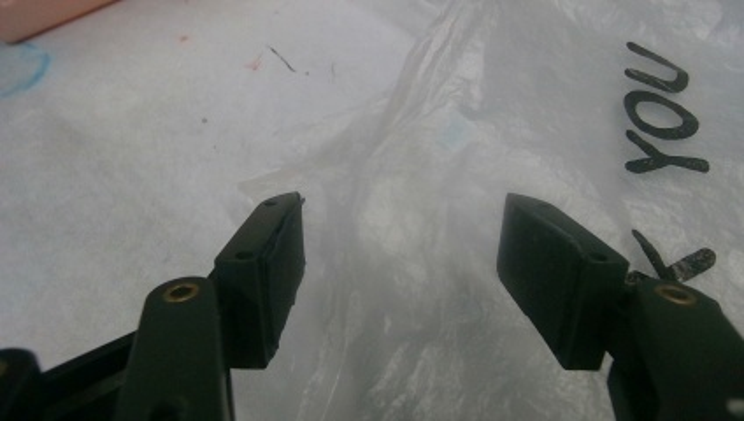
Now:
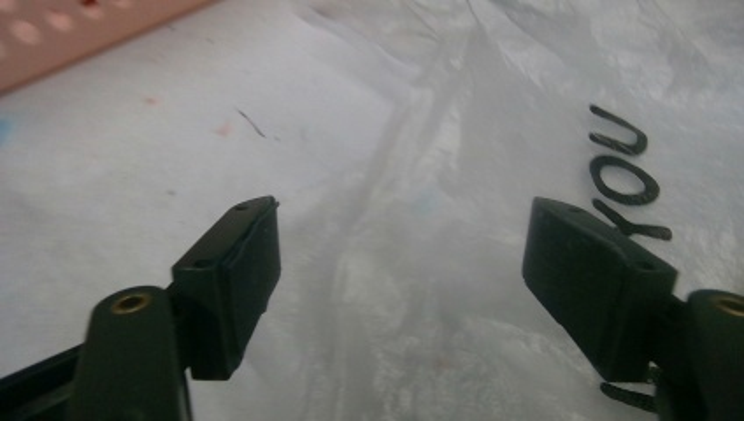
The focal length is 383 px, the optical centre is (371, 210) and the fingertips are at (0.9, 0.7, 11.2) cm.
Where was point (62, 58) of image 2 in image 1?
out of view
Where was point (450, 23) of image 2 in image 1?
out of view
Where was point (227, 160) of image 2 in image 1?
[257, 92]
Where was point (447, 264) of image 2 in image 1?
[467, 184]
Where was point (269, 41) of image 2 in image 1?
out of view
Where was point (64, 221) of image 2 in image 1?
[104, 144]
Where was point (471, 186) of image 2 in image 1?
[492, 112]
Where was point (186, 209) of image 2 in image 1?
[218, 135]
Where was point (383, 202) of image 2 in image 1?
[404, 127]
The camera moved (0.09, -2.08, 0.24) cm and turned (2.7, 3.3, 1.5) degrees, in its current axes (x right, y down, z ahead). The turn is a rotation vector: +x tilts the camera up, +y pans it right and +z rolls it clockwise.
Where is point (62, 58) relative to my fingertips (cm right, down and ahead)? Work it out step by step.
In image 1: out of view, so can't triangulate
Estimated depth: about 18.8 cm
Right of the camera = (x - centre x) * depth / focal length = (62 - 371) * 18.8 / 383 = -15.2 cm
Down from the camera = (y - centre y) * depth / focal length = (58 - 210) * 18.8 / 383 = -7.5 cm
From the fingertips = (right, down, depth) - fingertips = (-15.2, -7.5, 18.8) - (0.9, 0.7, 11.2) = (-16.1, -8.2, 7.6) cm
Between the fingers? no
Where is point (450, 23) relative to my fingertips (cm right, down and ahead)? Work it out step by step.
In image 1: out of view, so can't triangulate
Estimated depth: about 21.7 cm
Right of the camera = (x - centre x) * depth / focal length = (450 - 371) * 21.7 / 383 = 4.5 cm
Down from the camera = (y - centre y) * depth / focal length = (23 - 210) * 21.7 / 383 = -10.6 cm
From the fingertips = (right, down, depth) - fingertips = (4.5, -10.6, 21.7) - (0.9, 0.7, 11.2) = (3.6, -11.3, 10.5) cm
Between the fingers? no
